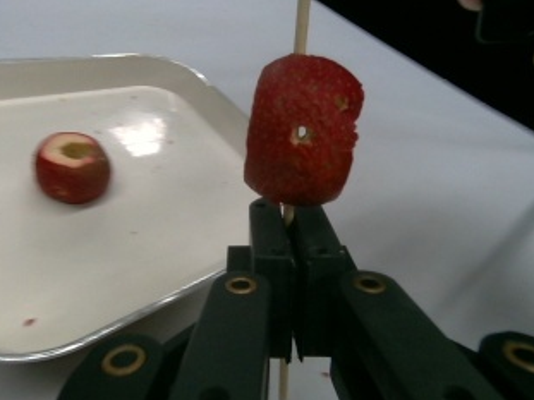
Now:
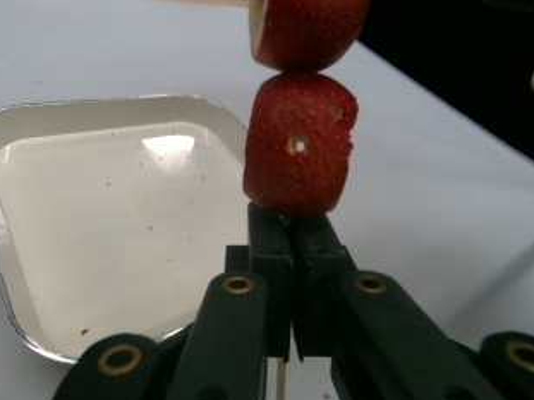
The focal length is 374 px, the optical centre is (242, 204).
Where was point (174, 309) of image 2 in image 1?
[140, 290]
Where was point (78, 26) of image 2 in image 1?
out of view
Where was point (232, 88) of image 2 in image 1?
[199, 54]
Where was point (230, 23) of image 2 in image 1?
out of view
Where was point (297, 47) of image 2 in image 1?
moved
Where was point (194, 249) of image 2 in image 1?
[163, 222]
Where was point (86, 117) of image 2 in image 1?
[29, 81]
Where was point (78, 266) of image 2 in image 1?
[21, 248]
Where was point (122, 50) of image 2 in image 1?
[74, 15]
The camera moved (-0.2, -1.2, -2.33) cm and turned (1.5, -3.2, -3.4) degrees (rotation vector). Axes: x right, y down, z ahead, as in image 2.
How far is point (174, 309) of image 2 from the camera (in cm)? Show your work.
In image 1: (140, 290)
Lens distortion: small
With the camera's turn undone = (140, 290) rotated by (-1.5, 3.2, 3.4) degrees = (156, 294)
Shift in x = 156 - 174 = -18 px
Pixels from centre = 156 - 242 = -86 px
Depth = (focal length × move right - pixels from centre × move ahead) / shift = (374 × (-0.2) - (-86) × (-2.33)) / (-18) = (-74.8 - 200.38) / (-18) = -275.18 / (-18) = 15.3 cm
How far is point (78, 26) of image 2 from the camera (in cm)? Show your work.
In image 1: out of view, so can't triangulate
Depth by eye ≈ 32.0 cm
